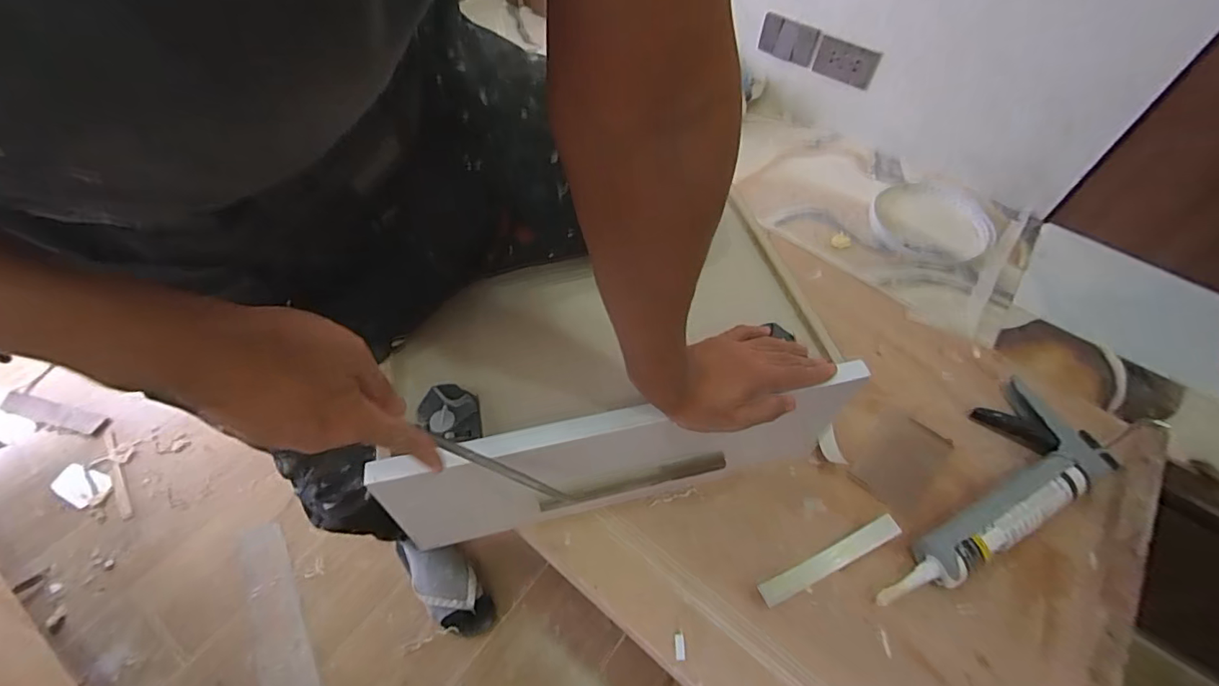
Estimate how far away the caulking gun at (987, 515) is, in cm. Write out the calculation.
Opposite edges: (877, 603), (1090, 435)
True span ≈ 31.1 cm
Span in the image = √((1090 - 877)² + (603 - 435)²) = 271 px
Focal length ≈ 520 px
Depth = focal length · true span / span in the image = 520 · 31.1 / 271 = 59.7 cm
